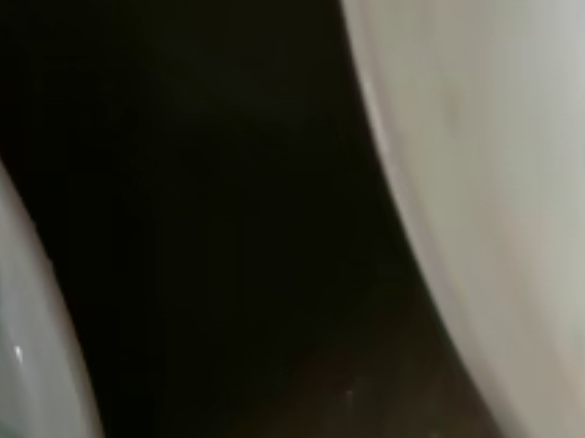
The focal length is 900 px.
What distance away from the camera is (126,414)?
0.101 m

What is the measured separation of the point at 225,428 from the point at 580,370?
0.118 feet

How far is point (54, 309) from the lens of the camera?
0.308ft

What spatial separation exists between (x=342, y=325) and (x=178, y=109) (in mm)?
28

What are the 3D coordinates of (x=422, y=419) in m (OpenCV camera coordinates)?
(0.013, 0.020, 0.098)

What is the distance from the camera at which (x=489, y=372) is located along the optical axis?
0.095 m

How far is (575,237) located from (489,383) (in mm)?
17

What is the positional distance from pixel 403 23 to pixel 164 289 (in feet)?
0.120

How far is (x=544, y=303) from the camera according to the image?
0.305 ft

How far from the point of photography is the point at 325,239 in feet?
0.306

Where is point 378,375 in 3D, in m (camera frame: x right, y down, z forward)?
(0.008, 0.016, 0.097)

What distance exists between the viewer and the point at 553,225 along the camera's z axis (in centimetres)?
9.1

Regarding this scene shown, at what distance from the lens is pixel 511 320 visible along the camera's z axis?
3.69 inches

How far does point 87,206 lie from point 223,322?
0.019 metres

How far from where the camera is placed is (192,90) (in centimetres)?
9.0

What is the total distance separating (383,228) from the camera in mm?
93

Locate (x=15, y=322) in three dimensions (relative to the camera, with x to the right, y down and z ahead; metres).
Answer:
(-0.030, 0.011, 0.094)
